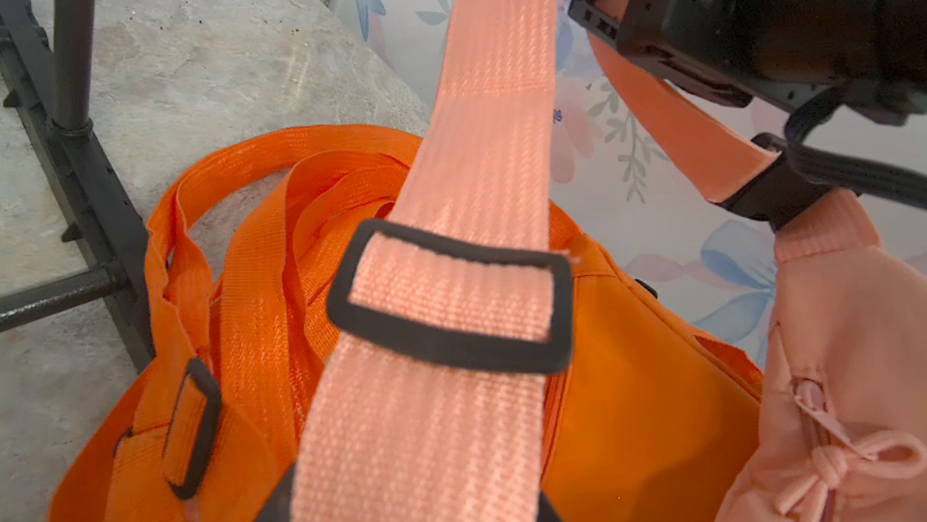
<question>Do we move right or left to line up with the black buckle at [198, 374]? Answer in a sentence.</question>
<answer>I'm going with left.</answer>
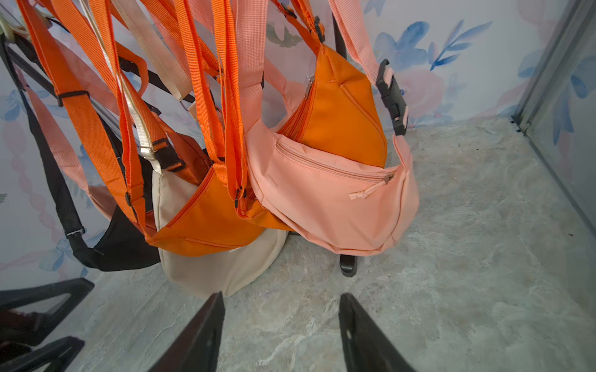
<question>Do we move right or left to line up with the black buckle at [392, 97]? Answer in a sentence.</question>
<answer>I'm going with right.</answer>
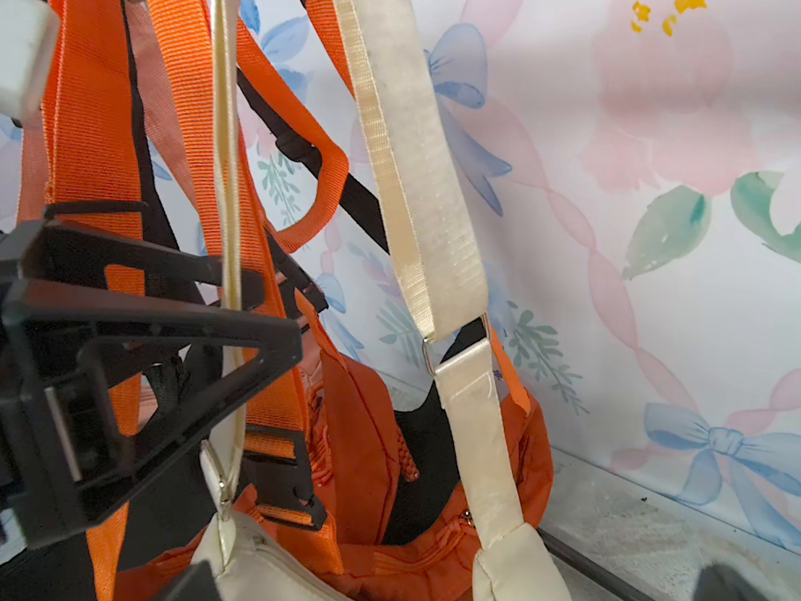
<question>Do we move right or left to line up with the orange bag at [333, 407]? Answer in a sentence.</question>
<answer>I'm going with left.</answer>
